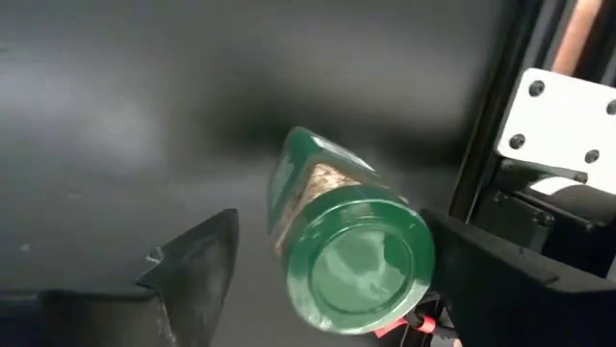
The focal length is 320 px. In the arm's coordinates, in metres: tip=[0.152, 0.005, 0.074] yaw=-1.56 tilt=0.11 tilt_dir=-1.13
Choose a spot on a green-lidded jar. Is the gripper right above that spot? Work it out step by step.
Green-lidded jar: at (351, 245)
Spot straight below the gripper: (337, 225)
Error right in the image ≈ 0.000 m
Error up in the image ≈ 0.006 m, after correcting for the viewing angle (in raw pixels, the point is below the landing spot)
Image right, in the arm's axes = (cos(yaw), sin(yaw)) = (cos(-1.56), sin(-1.56)) = (0.011, -1.000)
Image up, in the arm's axes = (-sin(yaw), cos(yaw)) = (1.000, 0.011)
Move = error right × image right + error up × image up = 0.000 × (0.011, -1.000) + 0.006 × (1.000, 0.011) = (0.006, 0.000) m
New position = tip + move = (0.152, 0.005) + (0.006, 0.000) = (0.158, 0.005) m
Distance to move = √(0.006² + 0.000²) = 0.006 m
Lined up (within 0.02 m)? 0.006 < 0.02, so yes
